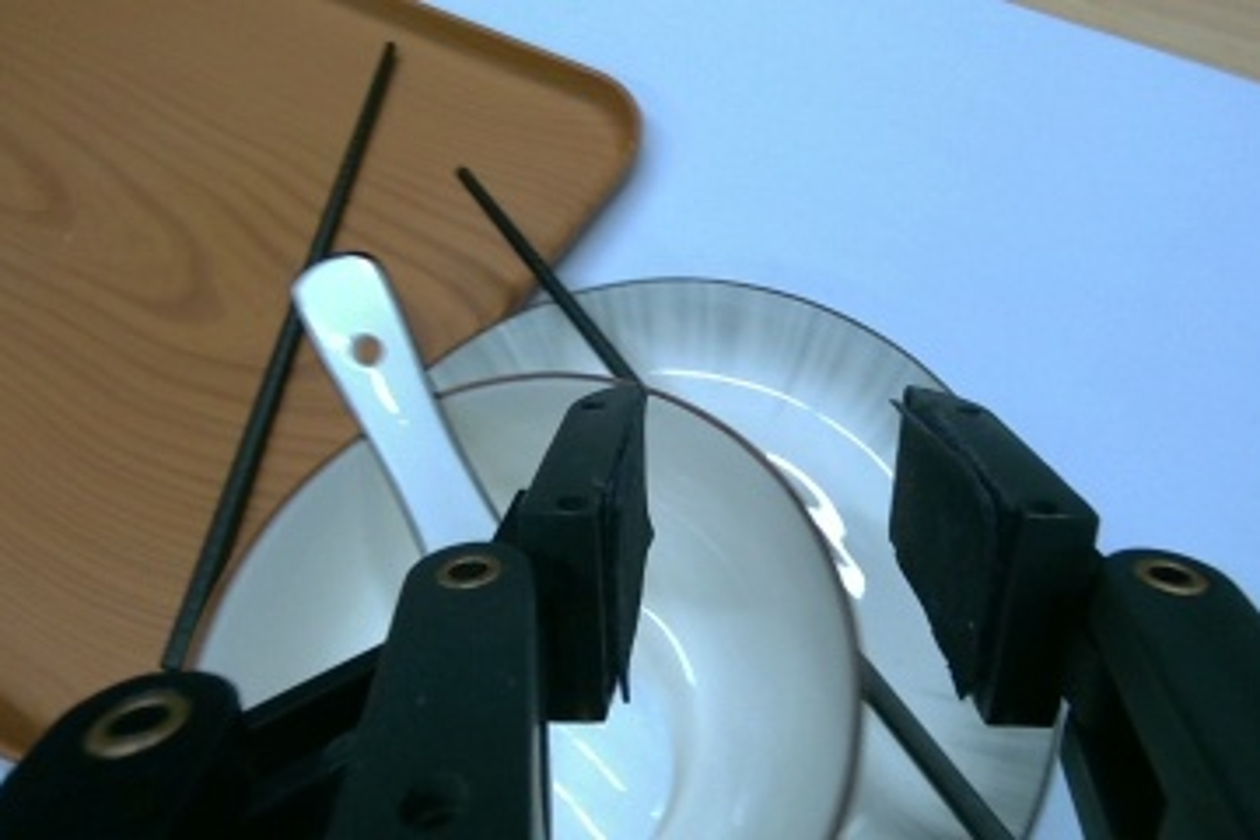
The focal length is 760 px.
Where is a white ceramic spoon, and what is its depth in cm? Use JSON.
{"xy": [348, 309], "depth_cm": 14.3}
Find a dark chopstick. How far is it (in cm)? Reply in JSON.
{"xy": [236, 495], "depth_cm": 21.5}
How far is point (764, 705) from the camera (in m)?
0.16
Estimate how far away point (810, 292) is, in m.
0.25
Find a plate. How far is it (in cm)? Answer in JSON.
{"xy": [719, 761], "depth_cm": 16.5}
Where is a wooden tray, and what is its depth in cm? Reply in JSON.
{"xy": [162, 113], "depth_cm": 28.5}
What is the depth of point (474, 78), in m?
0.29
